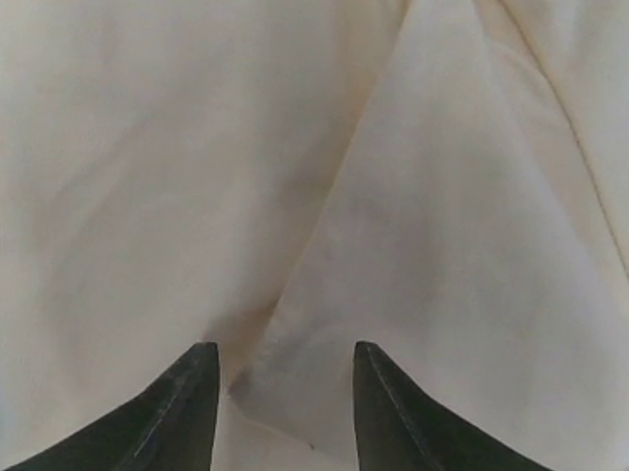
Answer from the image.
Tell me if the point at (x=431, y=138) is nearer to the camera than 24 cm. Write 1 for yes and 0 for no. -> 1
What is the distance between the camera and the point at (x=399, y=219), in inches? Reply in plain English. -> Looking through the camera, the point at (x=399, y=219) is about 5.9 in away.
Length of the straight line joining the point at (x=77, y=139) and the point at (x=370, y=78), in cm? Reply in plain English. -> The direct distance between the point at (x=77, y=139) and the point at (x=370, y=78) works out to 6.6 cm.
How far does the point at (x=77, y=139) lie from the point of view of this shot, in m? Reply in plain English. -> The z-distance from the camera to the point at (x=77, y=139) is 0.147 m.
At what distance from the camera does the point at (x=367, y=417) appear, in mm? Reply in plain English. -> The estimated depth of the point at (x=367, y=417) from the camera is 121 mm.
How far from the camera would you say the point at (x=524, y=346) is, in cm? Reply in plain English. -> The camera is separated from the point at (x=524, y=346) by 16.5 cm.
